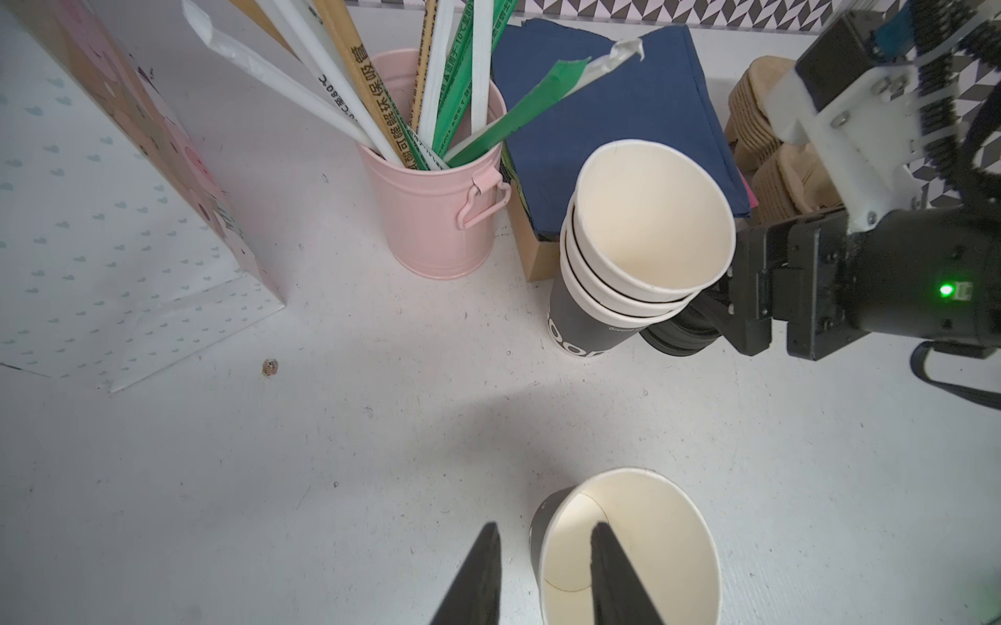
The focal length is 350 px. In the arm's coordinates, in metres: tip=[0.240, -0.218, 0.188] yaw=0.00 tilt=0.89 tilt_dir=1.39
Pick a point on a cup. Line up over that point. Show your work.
Cup: at (655, 233)
Going straight down, the gripper lands at: (480, 509)
Gap right in the picture ≈ 0.086 m
Gap up in the picture ≈ 0.143 m
Picture right, in the arm's axes = (cos(yaw), sin(yaw)) = (cos(0.00), sin(0.00)) = (1.000, 0.000)
Picture up, in the arm's axes = (-sin(yaw), cos(yaw)) = (0.000, 1.000)
Move = gap right × picture right + gap up × picture up = 0.086 × (1.000, 0.000) + 0.143 × (0.000, 1.000) = (0.086, 0.143) m
Target = tip + move = (0.240, -0.218) + (0.086, 0.143) = (0.326, -0.075) m
Distance to move = √(0.086² + 0.143²) = 0.167 m
Lined up before moving (within 0.02 m)? 0.167 ≥ 0.02, so no
